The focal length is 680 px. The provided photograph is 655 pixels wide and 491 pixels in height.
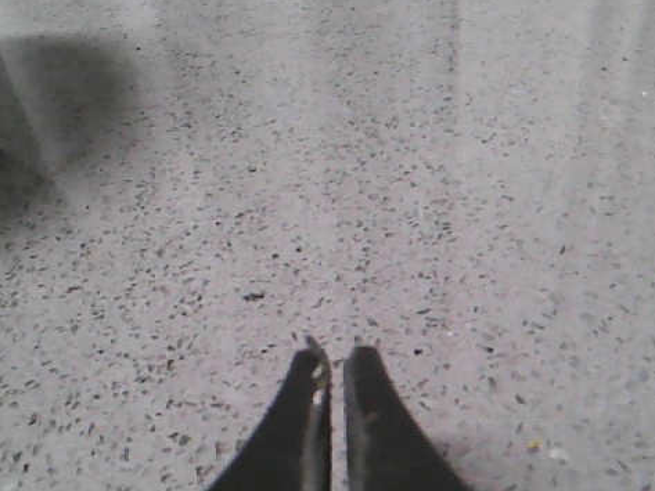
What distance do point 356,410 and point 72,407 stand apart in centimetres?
10.5

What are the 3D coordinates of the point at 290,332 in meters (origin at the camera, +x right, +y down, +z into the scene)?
(-0.010, 0.024, 0.184)

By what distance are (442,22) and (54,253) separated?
218 millimetres

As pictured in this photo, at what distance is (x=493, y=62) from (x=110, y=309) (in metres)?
0.195

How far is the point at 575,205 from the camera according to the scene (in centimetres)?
21.5

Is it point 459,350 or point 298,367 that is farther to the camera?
point 459,350

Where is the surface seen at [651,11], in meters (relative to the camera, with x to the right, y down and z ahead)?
(0.155, -0.112, 0.323)

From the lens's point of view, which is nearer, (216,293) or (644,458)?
(644,458)

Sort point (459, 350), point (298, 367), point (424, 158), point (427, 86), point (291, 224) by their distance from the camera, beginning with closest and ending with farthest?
point (298, 367) < point (459, 350) < point (291, 224) < point (424, 158) < point (427, 86)

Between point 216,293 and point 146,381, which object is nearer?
point 146,381

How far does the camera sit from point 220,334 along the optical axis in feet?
0.612

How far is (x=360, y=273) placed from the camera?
0.200m

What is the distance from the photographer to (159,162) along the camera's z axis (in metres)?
0.256

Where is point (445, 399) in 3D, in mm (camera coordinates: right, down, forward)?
(28, 37, 164)

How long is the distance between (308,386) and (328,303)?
0.305 ft

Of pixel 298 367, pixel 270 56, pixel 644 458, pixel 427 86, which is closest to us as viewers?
pixel 298 367

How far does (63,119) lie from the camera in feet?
0.949

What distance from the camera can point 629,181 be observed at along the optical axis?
0.730 feet

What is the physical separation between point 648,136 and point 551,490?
148mm

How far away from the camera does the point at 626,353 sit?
170 mm

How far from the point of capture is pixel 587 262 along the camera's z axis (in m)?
0.195

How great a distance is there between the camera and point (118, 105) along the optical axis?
0.969ft

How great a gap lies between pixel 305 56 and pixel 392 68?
0.045m
